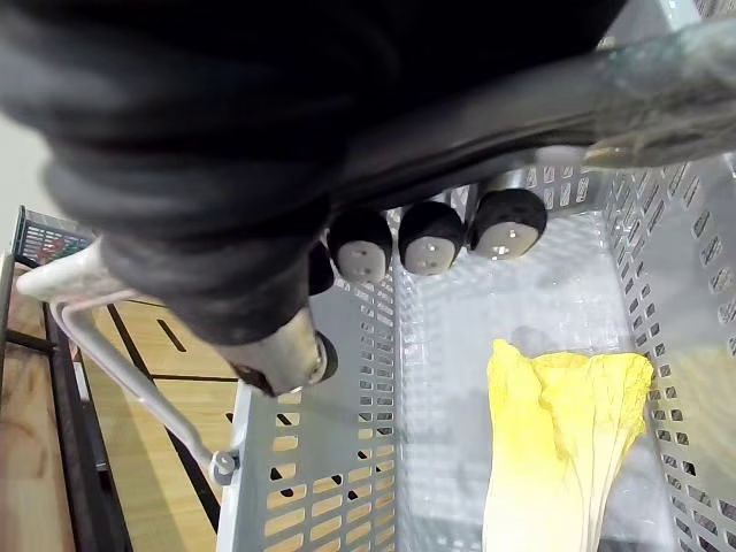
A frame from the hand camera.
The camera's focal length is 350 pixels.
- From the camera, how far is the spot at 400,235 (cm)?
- around 10.0 centimetres
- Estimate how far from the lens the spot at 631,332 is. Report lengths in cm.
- around 25.3 centimetres
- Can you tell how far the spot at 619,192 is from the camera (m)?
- around 0.247 metres
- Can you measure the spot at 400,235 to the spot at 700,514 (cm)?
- around 22.4 centimetres
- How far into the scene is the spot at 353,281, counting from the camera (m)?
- around 0.106 metres
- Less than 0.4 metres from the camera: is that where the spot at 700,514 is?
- yes
